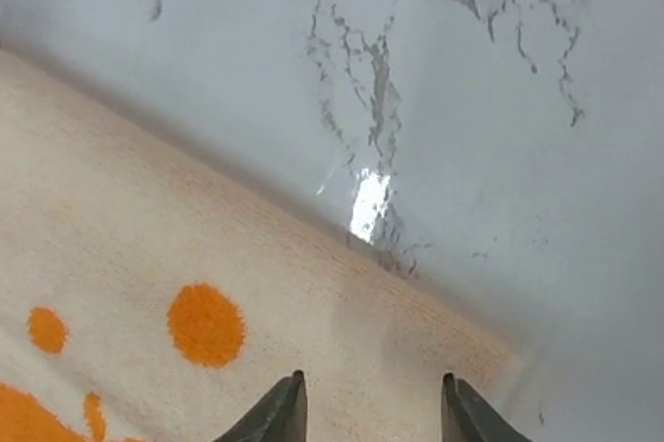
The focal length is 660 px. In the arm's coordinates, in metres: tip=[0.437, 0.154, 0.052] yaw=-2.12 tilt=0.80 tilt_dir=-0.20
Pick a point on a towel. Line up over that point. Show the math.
Towel: pixel (73, 302)
Where the gripper would land: (418, 363)
Offset right in the image: about -0.122 m
Offset up in the image: about 0.013 m
Image right, in the arm's axes = (cos(yaw), sin(yaw)) = (cos(-2.12), sin(-2.12)) = (-0.522, -0.853)
Image up, in the arm's axes = (-sin(yaw), cos(yaw)) = (0.853, -0.522)
Move = offset right * image right + offset up * image up = -0.122 * (-0.522, -0.853) + 0.013 * (0.853, -0.522) = (0.075, 0.097) m
Target = tip + move = (0.437, 0.154) + (0.075, 0.097) = (0.512, 0.251) m
Length of the move = sqrt(0.075^2 + 0.097^2) = 0.123 m
Lined up before moving (within 0.02 m)? 0.123 >= 0.02, so no
